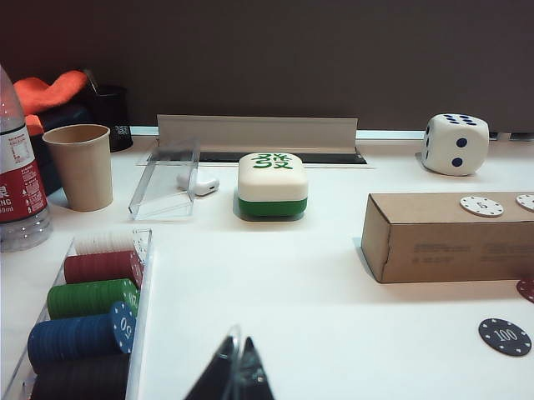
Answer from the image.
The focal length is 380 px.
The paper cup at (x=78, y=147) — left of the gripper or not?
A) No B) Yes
B

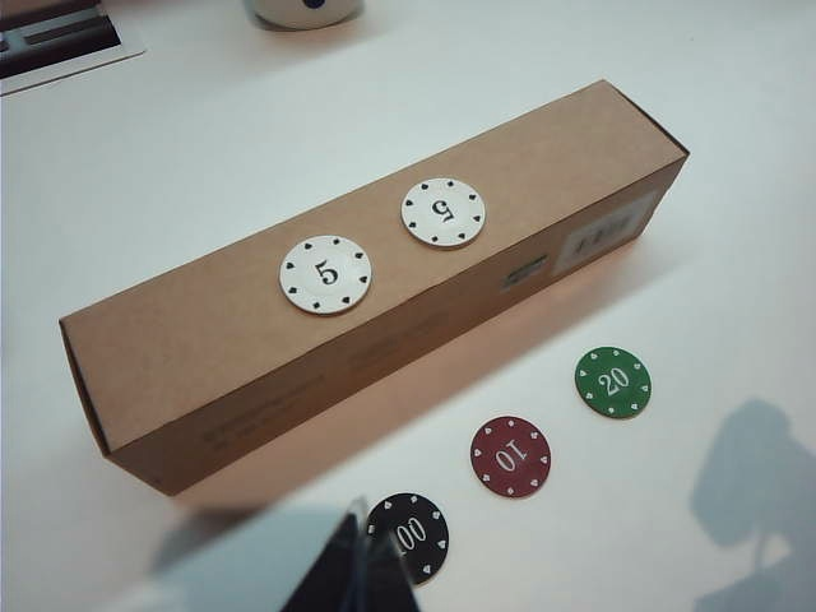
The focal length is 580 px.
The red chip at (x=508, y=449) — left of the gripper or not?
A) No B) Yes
A

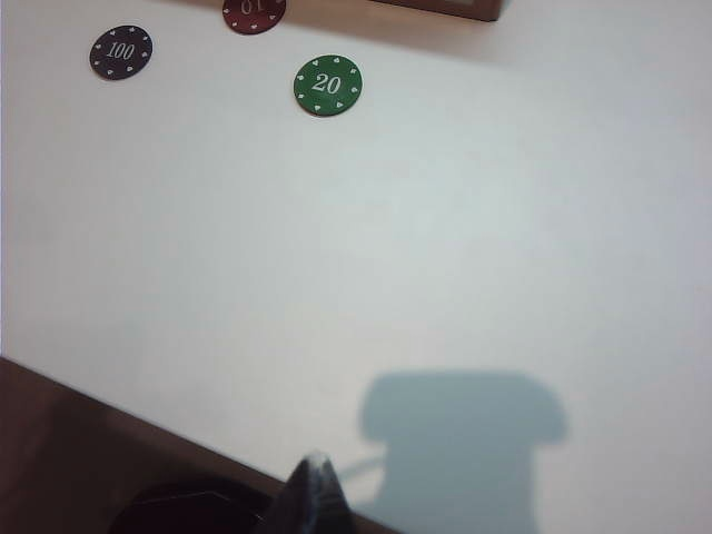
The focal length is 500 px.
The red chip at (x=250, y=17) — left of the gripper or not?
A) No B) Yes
B

